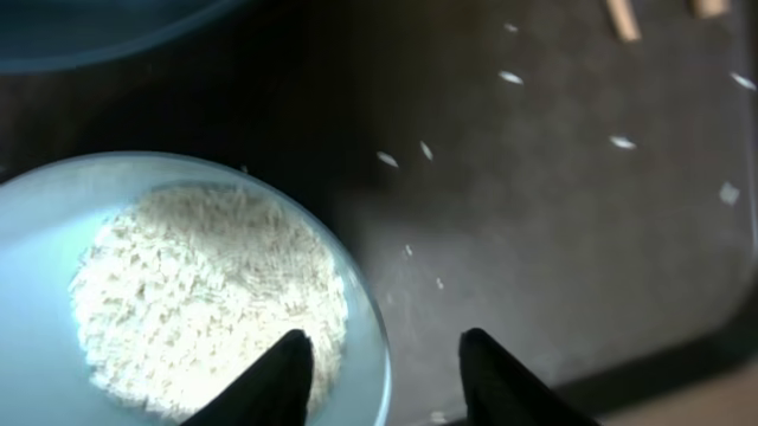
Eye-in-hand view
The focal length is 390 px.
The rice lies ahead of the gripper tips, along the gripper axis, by 0.037m.
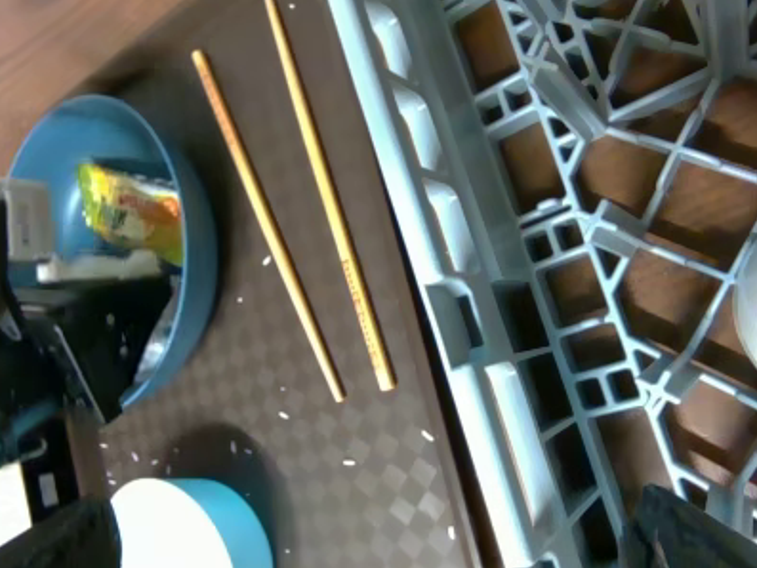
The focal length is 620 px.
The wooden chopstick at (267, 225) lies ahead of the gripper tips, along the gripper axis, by 0.278m.
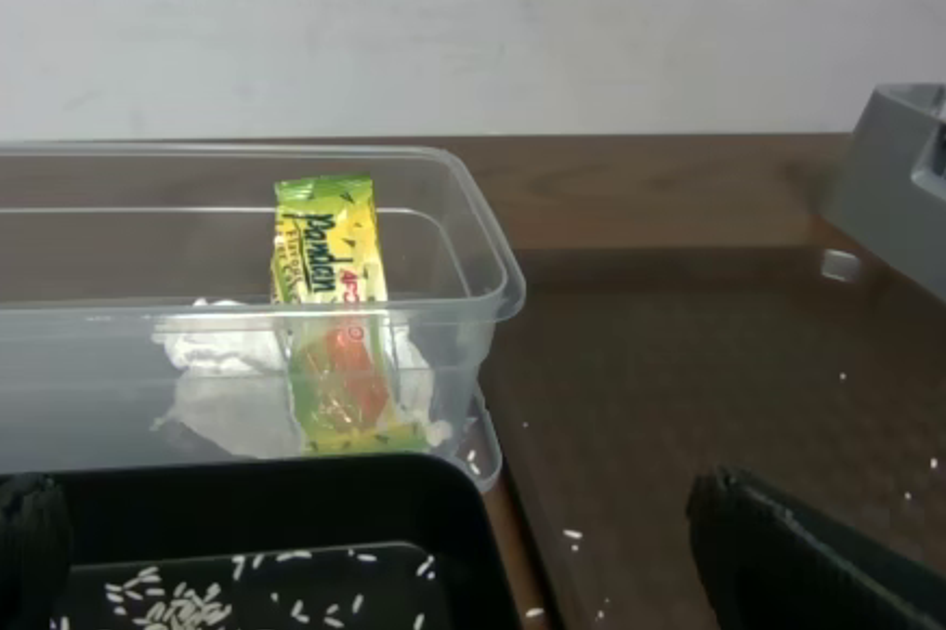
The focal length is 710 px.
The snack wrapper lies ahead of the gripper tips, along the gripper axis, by 0.211m.
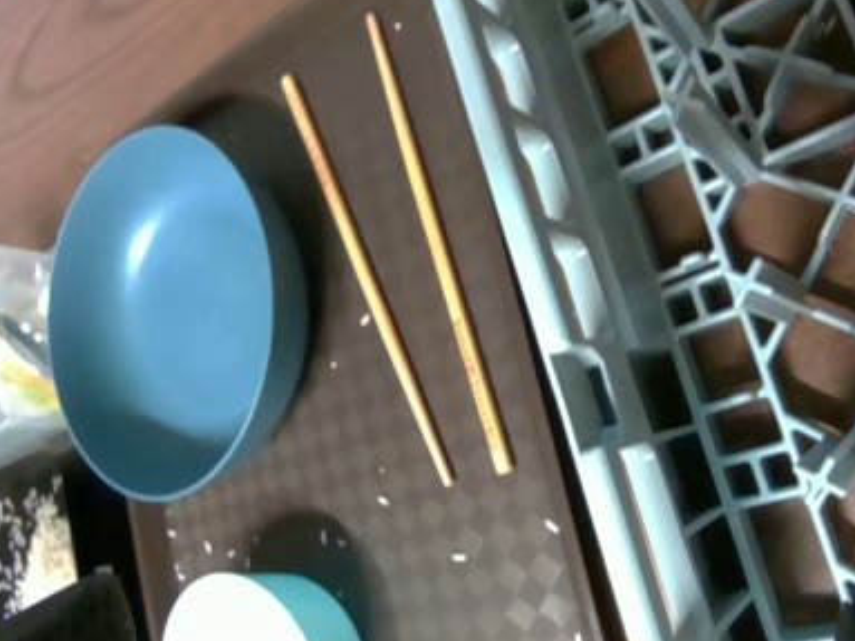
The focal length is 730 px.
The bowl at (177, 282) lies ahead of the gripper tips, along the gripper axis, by 0.354m.
